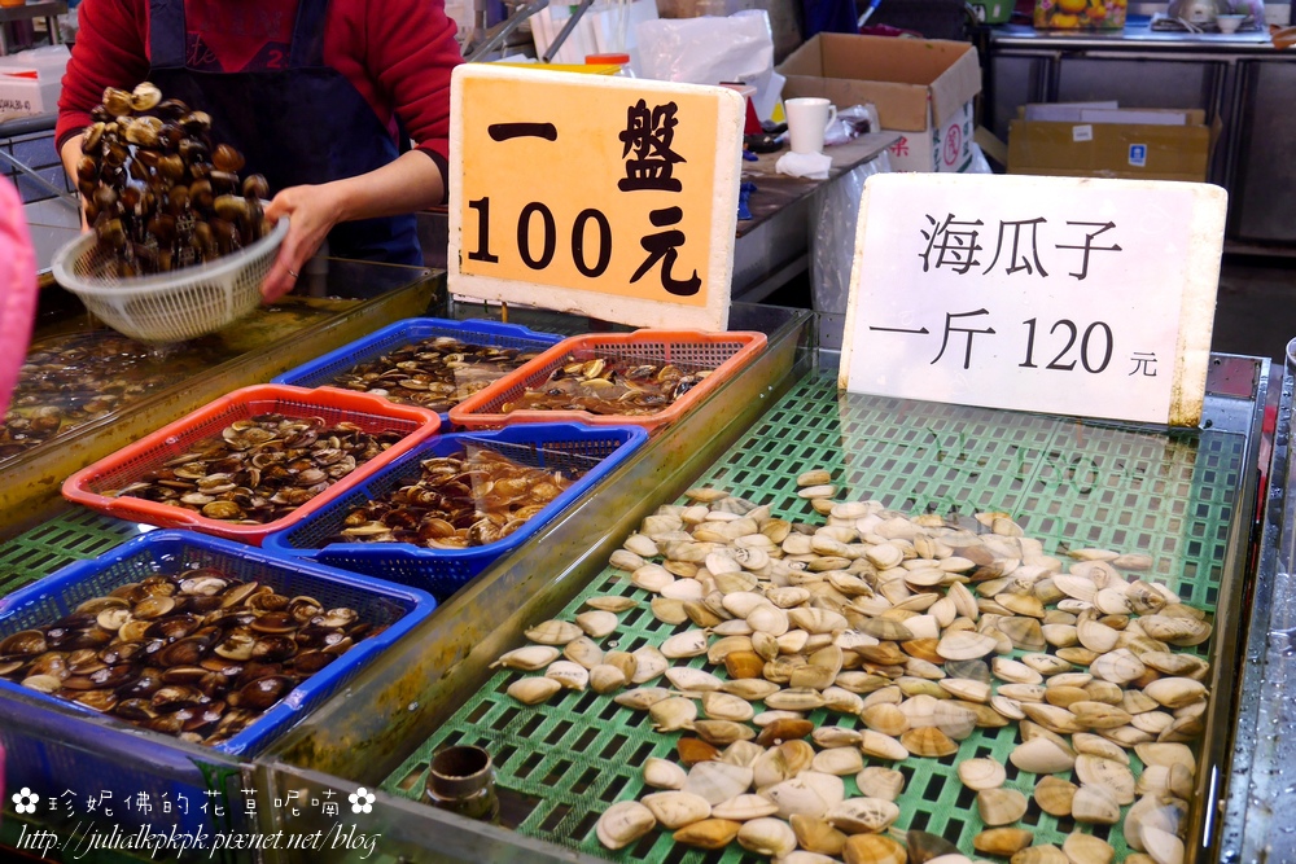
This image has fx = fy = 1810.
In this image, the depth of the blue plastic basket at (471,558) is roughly 1.4m.
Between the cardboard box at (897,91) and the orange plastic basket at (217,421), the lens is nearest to the orange plastic basket.
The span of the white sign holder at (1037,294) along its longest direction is 0.3m.
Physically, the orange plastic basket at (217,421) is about 0.3m in length.
